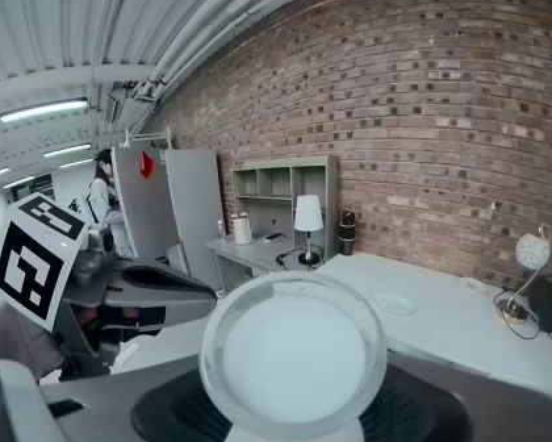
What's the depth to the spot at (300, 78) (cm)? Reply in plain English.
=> I'd estimate 119.9 cm.
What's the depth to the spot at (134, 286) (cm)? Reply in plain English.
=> Around 14.7 cm.
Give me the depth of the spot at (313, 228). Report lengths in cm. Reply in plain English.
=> Around 102.2 cm.
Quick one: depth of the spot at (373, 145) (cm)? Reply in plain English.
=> About 98.6 cm.
